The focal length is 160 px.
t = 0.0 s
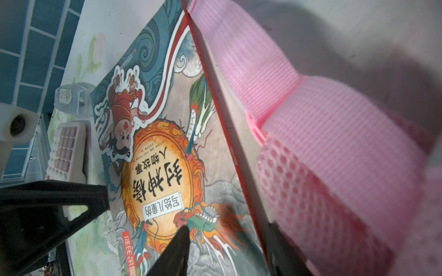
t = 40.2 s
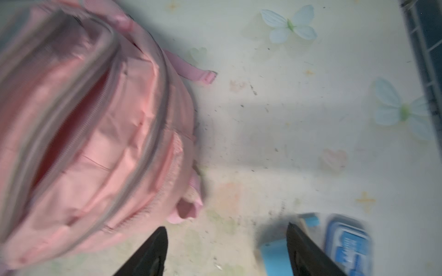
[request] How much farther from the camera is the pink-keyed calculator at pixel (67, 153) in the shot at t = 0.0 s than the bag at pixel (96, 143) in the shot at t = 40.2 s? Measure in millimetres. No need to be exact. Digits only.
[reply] 77
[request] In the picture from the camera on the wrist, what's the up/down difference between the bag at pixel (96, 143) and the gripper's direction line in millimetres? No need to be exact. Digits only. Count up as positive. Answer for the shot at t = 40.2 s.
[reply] 16
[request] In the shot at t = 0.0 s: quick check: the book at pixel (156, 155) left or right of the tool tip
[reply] left
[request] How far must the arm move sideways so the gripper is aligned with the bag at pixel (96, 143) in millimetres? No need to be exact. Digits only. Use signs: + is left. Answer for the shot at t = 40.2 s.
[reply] 132
